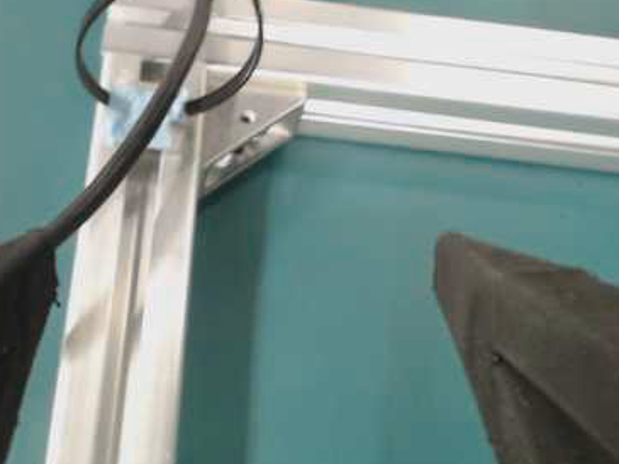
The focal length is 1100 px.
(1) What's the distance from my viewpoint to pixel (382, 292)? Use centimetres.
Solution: 31.1cm
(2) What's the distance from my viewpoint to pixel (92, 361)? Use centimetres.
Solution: 25.3cm
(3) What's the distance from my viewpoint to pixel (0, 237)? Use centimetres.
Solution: 29.5cm
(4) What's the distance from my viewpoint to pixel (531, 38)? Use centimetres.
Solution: 32.6cm
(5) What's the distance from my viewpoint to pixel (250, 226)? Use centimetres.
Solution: 31.3cm
